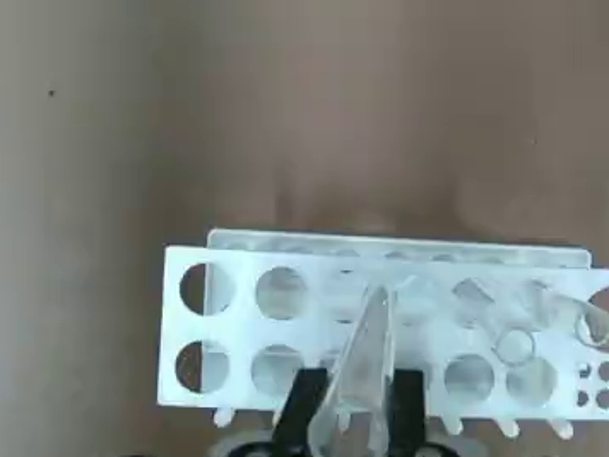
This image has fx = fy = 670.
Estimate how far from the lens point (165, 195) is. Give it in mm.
386 millimeters.
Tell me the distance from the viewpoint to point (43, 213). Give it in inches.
15.4 inches.
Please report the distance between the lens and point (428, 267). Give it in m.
0.287 meters.
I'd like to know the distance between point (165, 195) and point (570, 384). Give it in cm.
23.6 centimeters.
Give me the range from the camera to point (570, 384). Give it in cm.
28.7 centimeters.
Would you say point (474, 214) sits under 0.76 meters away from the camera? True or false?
True.
